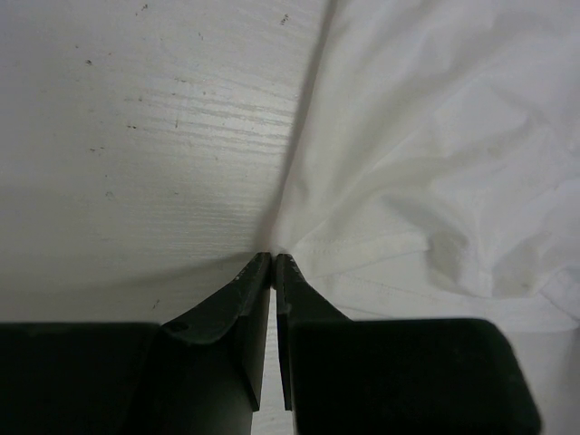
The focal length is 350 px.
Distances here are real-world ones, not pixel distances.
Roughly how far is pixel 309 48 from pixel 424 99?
7.1 centimetres

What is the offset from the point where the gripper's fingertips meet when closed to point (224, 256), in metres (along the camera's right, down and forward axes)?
(-0.020, -0.002, 0.001)

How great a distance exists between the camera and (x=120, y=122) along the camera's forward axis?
0.416ft

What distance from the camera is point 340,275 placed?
0.583ft

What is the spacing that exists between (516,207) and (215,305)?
22.8 cm

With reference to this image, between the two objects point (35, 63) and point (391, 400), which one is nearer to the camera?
point (391, 400)

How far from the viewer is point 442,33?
187 mm

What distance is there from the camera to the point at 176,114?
0.135 metres

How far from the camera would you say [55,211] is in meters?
0.122

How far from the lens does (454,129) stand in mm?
200

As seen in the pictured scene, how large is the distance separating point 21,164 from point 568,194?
33.4 cm

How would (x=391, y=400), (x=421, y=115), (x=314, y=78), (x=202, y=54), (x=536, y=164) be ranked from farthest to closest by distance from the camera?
(x=536, y=164) → (x=421, y=115) → (x=314, y=78) → (x=202, y=54) → (x=391, y=400)

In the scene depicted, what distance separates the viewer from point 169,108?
13.3 centimetres

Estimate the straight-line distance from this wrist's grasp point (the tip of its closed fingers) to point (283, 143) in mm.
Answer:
52

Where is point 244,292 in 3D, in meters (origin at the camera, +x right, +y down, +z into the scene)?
(-0.011, 0.020, 0.100)

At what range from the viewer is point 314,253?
6.60 inches

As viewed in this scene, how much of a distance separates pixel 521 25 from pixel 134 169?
239 millimetres

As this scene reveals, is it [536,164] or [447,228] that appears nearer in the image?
[447,228]

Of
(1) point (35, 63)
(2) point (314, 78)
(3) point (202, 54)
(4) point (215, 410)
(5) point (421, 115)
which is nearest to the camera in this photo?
(4) point (215, 410)

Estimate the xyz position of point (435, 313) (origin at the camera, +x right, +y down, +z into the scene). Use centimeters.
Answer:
(9.2, 5.5, 21.3)

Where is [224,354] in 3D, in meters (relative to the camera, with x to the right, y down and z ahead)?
(-0.010, 0.023, 0.061)

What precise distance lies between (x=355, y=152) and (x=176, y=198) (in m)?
0.088

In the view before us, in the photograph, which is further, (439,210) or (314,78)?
(439,210)

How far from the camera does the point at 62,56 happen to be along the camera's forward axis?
117 mm

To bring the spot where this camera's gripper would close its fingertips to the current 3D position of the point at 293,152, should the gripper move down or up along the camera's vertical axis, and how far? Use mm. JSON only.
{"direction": "up", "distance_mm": 48}

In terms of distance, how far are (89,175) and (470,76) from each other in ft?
0.665

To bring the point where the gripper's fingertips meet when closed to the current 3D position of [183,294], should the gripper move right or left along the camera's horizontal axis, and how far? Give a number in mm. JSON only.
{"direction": "left", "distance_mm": 36}
